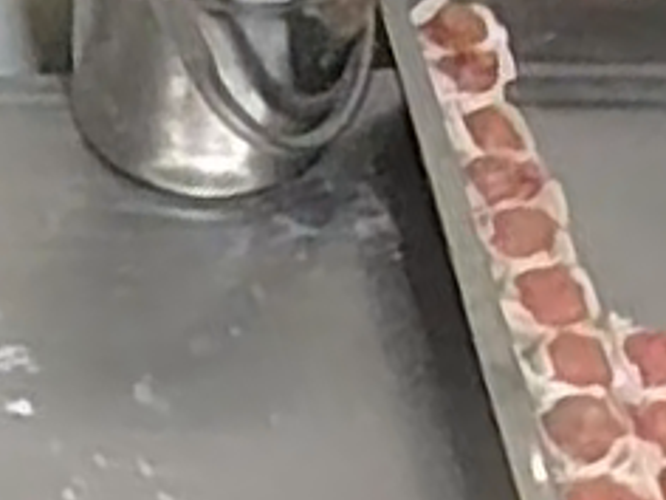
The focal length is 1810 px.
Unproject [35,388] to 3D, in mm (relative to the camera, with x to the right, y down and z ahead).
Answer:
(-106, 49, 638)

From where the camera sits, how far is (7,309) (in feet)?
2.162

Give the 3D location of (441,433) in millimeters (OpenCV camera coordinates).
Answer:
(39, 66, 662)

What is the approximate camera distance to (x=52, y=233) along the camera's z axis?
2.261ft

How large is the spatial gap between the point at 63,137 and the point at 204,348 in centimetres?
12.1

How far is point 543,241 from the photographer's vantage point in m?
0.690

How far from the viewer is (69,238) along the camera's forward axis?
69.0 centimetres

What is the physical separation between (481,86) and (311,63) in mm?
80

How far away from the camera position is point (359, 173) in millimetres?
736

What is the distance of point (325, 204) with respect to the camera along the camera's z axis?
0.726m

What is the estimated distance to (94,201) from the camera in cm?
70.6

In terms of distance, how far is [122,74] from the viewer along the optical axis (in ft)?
2.274

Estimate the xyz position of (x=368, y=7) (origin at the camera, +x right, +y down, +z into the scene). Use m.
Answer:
(0.013, -0.092, 0.688)

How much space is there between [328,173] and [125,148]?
0.084 m

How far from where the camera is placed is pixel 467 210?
0.682m

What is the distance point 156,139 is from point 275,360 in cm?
10.8

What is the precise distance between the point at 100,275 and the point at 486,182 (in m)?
0.152
